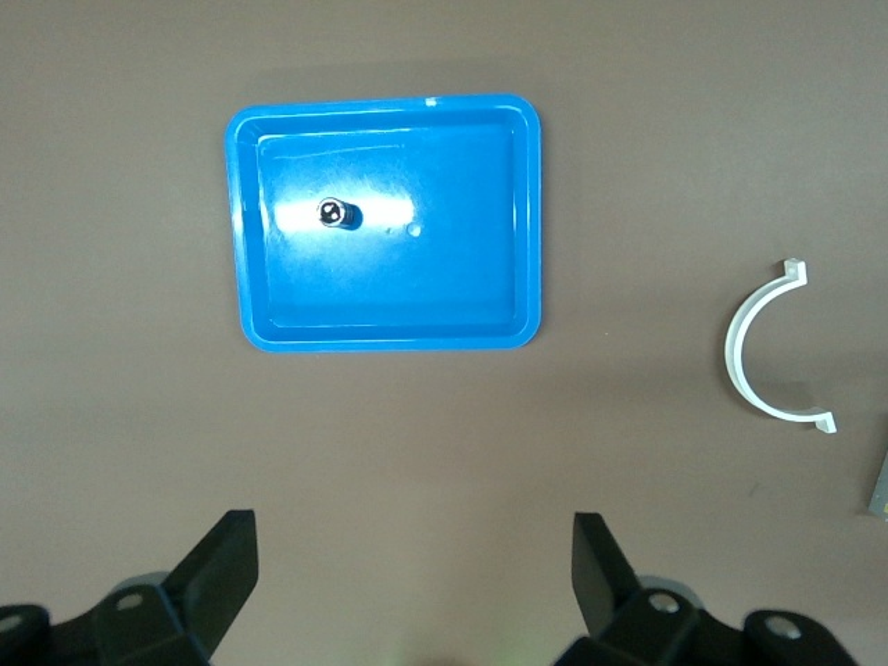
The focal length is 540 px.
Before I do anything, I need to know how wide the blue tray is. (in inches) 13.0 inches.
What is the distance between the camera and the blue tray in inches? 23.9 inches.
